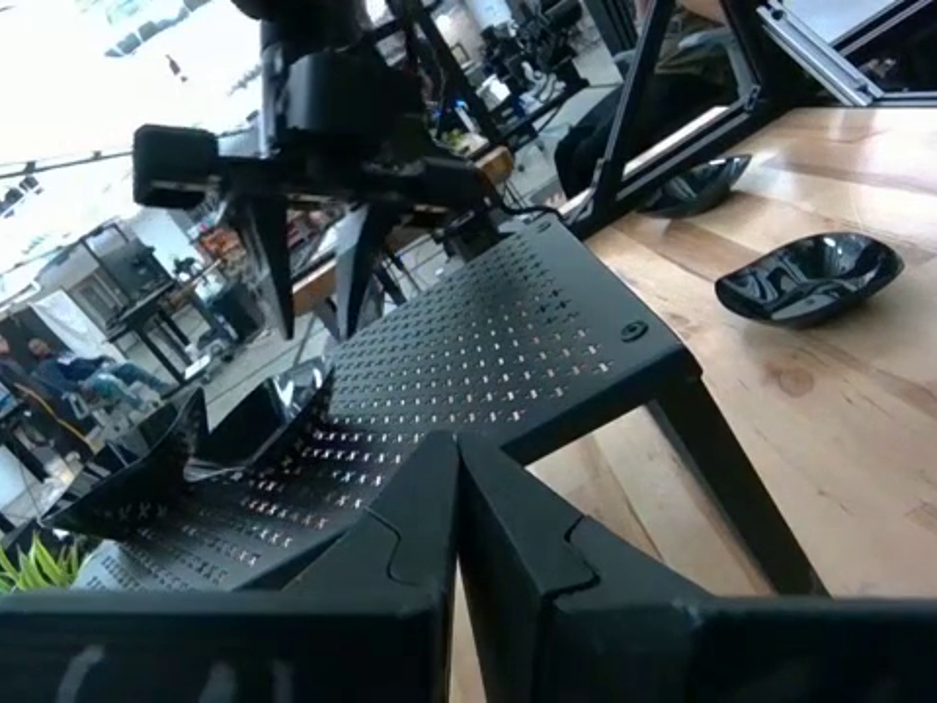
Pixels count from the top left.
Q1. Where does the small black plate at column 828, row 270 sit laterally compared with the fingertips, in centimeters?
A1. right by 23.7

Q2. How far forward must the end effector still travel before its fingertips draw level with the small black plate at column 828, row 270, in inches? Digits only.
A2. 10.6

